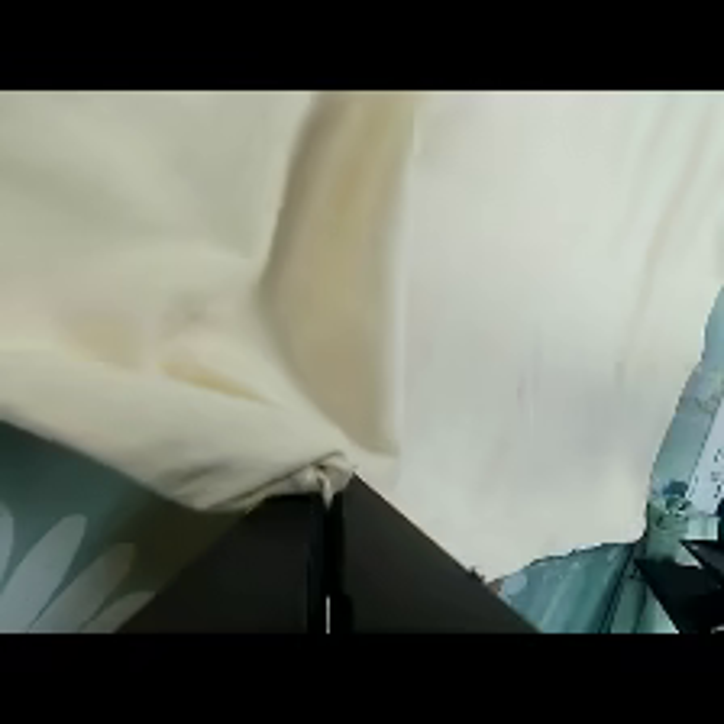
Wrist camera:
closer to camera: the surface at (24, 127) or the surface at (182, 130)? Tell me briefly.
The closer one is the surface at (24, 127).

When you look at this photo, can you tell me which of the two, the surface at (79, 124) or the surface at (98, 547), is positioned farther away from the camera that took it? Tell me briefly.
Probably the surface at (98, 547).

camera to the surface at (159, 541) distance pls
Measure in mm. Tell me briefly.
208 mm or so.

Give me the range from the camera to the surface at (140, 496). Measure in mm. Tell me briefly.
I'd say 198 mm.

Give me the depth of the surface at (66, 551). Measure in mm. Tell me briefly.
Close to 184 mm.

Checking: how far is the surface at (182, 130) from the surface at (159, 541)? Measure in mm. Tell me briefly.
106 mm or so.

